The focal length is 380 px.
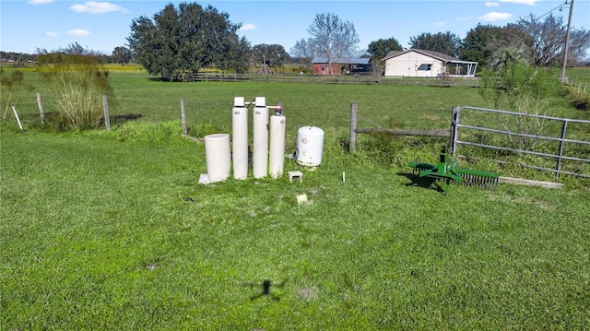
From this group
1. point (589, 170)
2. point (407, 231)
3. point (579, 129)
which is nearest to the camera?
point (407, 231)

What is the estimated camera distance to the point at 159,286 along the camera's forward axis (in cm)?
356

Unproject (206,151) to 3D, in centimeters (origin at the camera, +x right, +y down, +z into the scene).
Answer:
(-150, -24, 649)

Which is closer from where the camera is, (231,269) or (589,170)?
(231,269)

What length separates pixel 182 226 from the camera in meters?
4.87

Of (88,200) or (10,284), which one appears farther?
(88,200)

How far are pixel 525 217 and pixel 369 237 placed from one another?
91.8 inches

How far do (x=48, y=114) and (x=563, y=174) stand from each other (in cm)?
1484

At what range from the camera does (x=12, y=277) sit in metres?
3.67

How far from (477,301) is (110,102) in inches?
477

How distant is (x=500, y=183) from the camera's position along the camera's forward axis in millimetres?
6562

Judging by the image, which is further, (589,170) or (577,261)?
(589,170)

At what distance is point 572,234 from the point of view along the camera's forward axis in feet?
15.2

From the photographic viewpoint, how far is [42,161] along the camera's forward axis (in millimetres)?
7965

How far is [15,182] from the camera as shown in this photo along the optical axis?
6.60 m

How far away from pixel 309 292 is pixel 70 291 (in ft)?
7.13

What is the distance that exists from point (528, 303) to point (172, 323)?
3.05 metres

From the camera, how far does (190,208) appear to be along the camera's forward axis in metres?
5.44

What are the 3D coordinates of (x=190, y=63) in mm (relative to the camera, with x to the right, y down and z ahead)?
(-11605, -11350, 42188)

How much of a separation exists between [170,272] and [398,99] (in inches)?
793

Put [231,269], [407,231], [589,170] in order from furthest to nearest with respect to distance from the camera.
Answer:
[589,170] → [407,231] → [231,269]

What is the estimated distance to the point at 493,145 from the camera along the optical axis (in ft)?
26.7

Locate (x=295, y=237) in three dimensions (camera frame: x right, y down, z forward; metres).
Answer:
(0.01, 0.86, 4.54)
